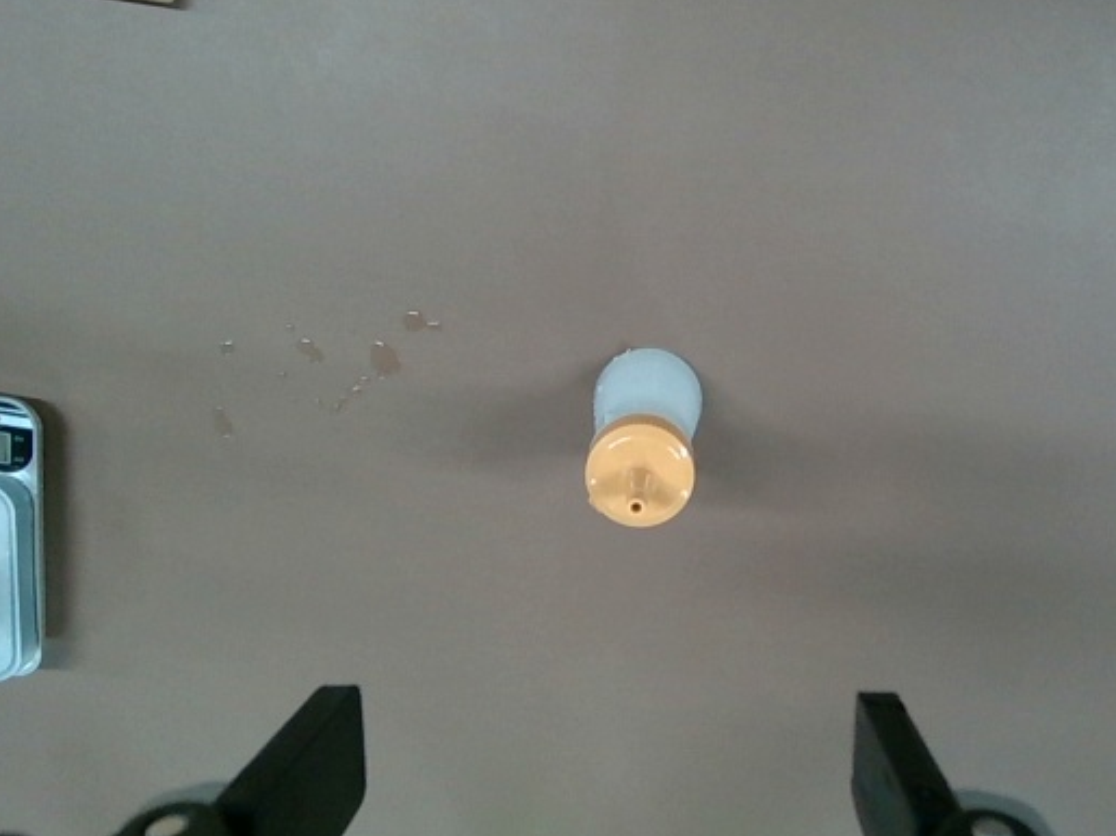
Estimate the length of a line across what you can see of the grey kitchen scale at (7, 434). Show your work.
Physical size ~ 19.3 cm
Edges: (8, 397), (8, 676)
Size in pixels = 676 - 397 = 279 px
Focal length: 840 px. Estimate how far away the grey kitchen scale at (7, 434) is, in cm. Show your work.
Depth = focal length * physical size / size in pixels = 840 * 19.3 / 279 = 58.1 cm
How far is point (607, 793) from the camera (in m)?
0.634
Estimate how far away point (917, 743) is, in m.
0.126
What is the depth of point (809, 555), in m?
0.588
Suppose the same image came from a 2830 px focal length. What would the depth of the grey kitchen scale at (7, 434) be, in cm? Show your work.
Depth = focal length * physical size / size in pixels = 2830 * 19.3 / 279 = 195.8 cm
